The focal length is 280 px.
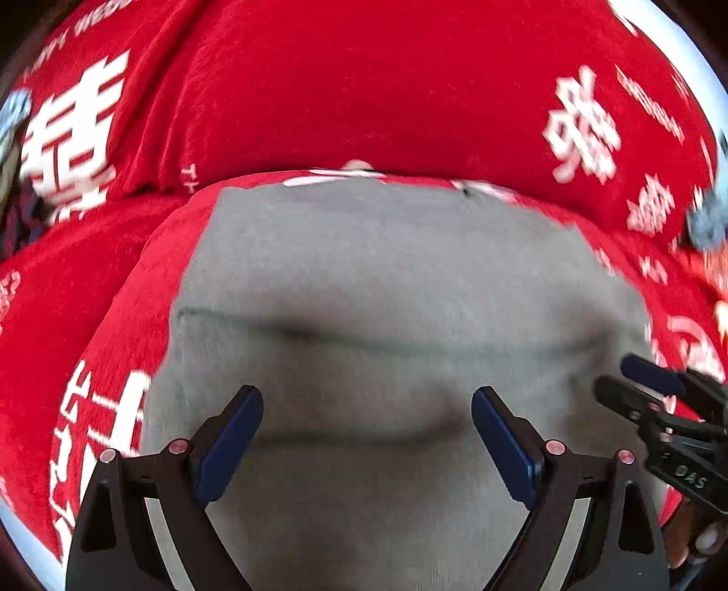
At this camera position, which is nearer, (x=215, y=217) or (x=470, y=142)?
(x=215, y=217)

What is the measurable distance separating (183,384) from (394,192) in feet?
0.878

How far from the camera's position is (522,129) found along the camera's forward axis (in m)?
0.275

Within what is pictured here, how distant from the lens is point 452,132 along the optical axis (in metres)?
0.289

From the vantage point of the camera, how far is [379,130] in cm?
28.9

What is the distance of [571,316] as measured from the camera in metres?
0.187

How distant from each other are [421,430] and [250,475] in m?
0.087

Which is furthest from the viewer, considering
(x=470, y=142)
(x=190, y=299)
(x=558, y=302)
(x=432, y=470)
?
(x=470, y=142)

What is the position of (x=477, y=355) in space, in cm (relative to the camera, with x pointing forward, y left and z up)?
(16.0, -6.7, -2.8)

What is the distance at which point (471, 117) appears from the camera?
0.888 ft

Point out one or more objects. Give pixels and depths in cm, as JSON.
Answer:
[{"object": "grey garment", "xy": [387, 282], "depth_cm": 19.1}]

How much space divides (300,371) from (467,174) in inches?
13.77

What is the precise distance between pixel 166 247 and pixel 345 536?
0.932 ft

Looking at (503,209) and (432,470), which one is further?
(503,209)

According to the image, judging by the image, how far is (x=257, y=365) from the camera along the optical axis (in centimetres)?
14.0

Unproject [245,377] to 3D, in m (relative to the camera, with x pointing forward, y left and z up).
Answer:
(0.136, 0.065, -0.036)

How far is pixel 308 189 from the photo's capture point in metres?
0.273

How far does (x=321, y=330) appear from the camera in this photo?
0.159 metres
